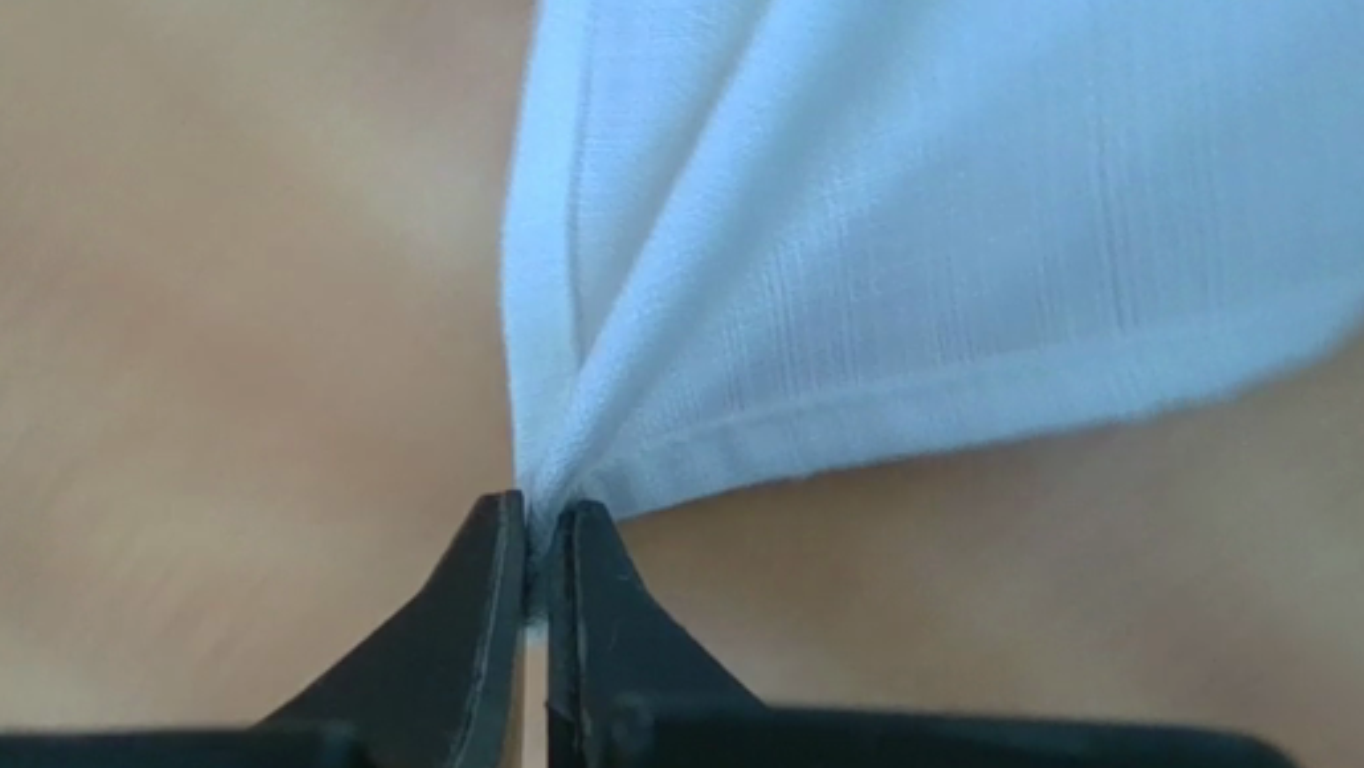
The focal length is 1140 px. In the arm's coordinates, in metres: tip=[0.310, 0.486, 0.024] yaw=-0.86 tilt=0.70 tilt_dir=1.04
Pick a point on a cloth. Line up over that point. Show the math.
Cloth: pixel (1036, 51)
Spot straight below the gripper: (547, 503)
Error right in the picture ≈ 0.057 m
Error up in the picture ≈ 0.059 m
Picture right, in the arm's axes = (cos(yaw), sin(yaw)) = (cos(-0.86), sin(-0.86)) = (0.652, -0.758)
Picture up, in the arm's axes = (-sin(yaw), cos(yaw)) = (0.758, 0.652)
Move = error right * picture right + error up * picture up = 0.057 * (0.652, -0.758) + 0.059 * (0.758, 0.652) = (0.082, -0.005) m
Goal = tip + move = (0.310, 0.486) + (0.082, -0.005) = (0.392, 0.481) m
Length of the move = sqrt(0.082^2 + (-0.005)^2) = 0.082 m
Lined up already (within 0.02 m)? 0.082 >= 0.02, so no
